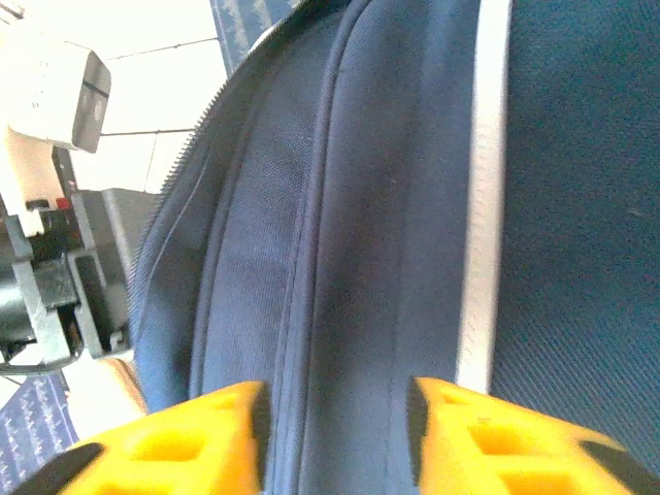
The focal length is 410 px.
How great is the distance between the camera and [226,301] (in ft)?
0.472

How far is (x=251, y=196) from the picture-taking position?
6.00 inches

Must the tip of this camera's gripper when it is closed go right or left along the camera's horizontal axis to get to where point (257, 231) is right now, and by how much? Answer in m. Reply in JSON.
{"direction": "left", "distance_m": 0.028}

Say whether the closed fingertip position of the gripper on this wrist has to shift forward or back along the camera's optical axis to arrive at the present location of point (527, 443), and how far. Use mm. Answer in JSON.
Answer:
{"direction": "back", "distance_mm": 25}

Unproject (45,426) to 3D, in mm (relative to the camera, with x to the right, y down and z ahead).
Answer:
(-301, 185, 428)

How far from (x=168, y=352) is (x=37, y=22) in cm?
70.8

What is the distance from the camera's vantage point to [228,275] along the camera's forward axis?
0.146m

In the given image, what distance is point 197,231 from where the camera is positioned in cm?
14.9

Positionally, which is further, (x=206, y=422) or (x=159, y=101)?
(x=159, y=101)

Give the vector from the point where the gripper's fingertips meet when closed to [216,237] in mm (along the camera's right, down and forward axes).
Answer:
(-44, -40, 58)

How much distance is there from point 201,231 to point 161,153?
1.038ft

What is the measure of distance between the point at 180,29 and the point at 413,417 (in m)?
0.491

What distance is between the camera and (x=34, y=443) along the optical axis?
432 millimetres

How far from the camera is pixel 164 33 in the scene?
0.459 metres

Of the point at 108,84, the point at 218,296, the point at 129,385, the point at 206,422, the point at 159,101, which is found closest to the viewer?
the point at 206,422

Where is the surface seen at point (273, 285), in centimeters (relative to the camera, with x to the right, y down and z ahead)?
(-1.9, 1.1, 13.9)

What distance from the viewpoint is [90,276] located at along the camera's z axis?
154 mm

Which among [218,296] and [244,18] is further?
[244,18]

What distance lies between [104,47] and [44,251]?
46.6 centimetres

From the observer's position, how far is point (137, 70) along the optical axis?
1.537 feet

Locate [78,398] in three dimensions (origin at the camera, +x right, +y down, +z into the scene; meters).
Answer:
(-0.253, 0.148, 0.406)

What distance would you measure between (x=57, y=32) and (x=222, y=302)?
64.3cm

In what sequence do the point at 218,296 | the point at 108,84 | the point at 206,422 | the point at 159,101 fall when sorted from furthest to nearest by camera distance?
the point at 159,101 > the point at 108,84 > the point at 218,296 > the point at 206,422

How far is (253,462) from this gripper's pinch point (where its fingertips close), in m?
0.023

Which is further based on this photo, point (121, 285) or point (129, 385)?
point (129, 385)

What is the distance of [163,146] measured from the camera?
0.424 metres

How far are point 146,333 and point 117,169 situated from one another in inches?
14.78
